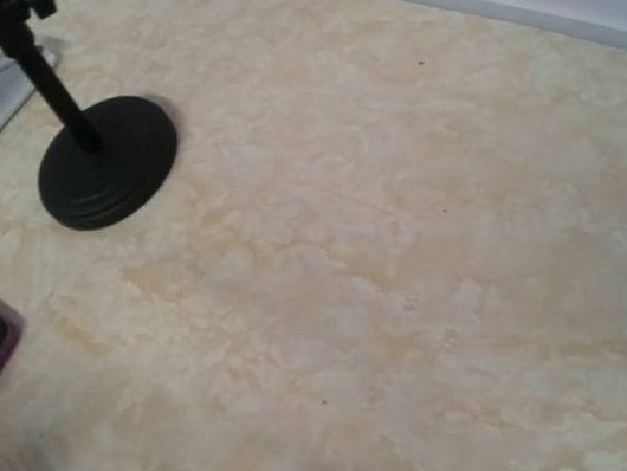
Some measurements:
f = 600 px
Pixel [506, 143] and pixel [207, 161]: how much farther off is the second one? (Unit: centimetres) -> 5.8
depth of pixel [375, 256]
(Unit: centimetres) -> 33.6
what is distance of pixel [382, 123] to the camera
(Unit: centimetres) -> 38.2
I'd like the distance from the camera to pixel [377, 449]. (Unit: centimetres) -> 28.4
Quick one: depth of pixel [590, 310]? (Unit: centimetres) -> 28.7
